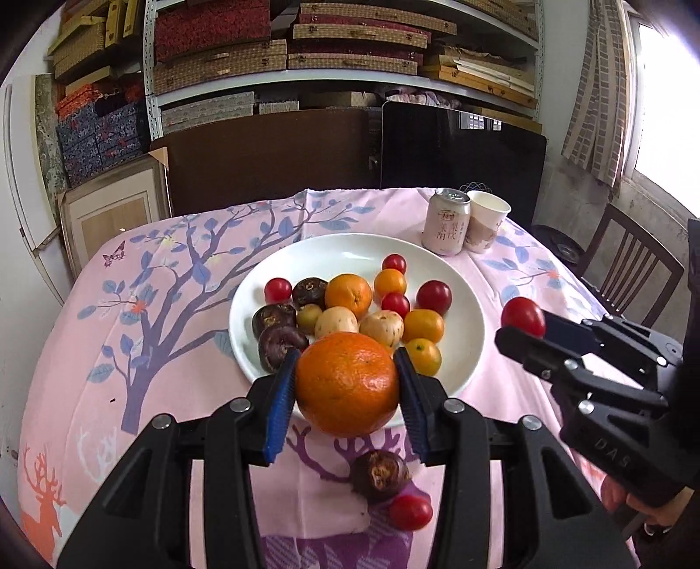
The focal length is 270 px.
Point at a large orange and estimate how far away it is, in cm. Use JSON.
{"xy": [347, 384], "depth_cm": 9.0}
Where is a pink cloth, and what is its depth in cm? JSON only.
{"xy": [144, 350], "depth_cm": 23.4}
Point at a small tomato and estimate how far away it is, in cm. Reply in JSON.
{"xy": [410, 511], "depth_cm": 12.7}
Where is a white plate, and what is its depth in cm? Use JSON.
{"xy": [350, 251], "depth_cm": 35.0}
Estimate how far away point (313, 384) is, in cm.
9.3
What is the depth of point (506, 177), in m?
1.076
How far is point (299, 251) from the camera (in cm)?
33.1
